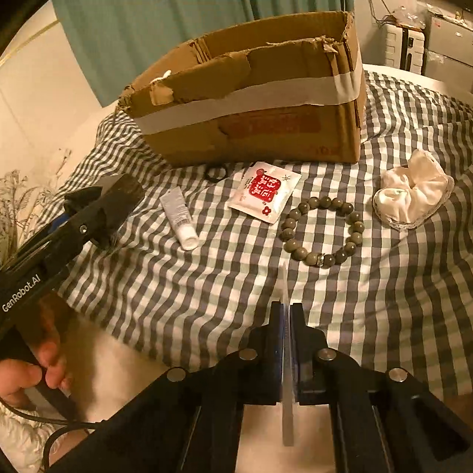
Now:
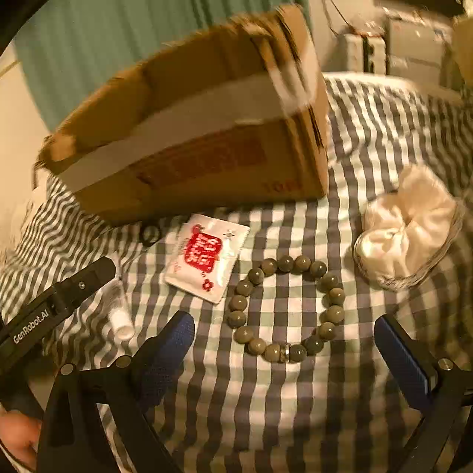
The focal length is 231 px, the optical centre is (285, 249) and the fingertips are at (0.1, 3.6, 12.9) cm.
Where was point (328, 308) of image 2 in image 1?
[352, 234]
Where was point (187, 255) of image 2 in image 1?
[252, 189]
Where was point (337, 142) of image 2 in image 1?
[369, 125]
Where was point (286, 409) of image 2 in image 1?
[317, 299]
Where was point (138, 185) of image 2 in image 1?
[215, 135]
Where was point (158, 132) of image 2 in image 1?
[247, 99]
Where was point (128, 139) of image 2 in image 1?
[220, 99]
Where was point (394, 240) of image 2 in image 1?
[401, 195]
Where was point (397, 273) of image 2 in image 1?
[401, 219]
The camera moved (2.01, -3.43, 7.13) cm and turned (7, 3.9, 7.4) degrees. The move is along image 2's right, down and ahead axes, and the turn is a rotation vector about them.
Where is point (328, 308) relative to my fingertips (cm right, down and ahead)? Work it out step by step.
Same point in image 1: (352, 234)
Lens distortion: too large to triangulate
Depth by eye ≈ 14.5 cm
Right of the camera ≈ 2.8 cm
Down from the camera ≈ 3.9 cm
Offset = (right, down, depth) − fingertips = (2.8, 3.9, 14.5) − (0.1, 3.6, 12.9) = (2.7, 0.3, 1.6) cm
If I closed now, would that point be between the fingertips? maybe
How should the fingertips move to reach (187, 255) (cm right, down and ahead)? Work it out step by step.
Same point in image 1: (252, 189)
Lens distortion: too large to triangulate
Depth by eye ≈ 17.5 cm
Right of the camera ≈ -7.9 cm
Down from the camera ≈ 0.5 cm
Offset = (right, down, depth) − fingertips = (-7.9, 0.5, 17.5) − (0.1, 3.6, 12.9) = (-8.0, -3.1, 4.6) cm
If I closed now, would that point be between the fingertips? no
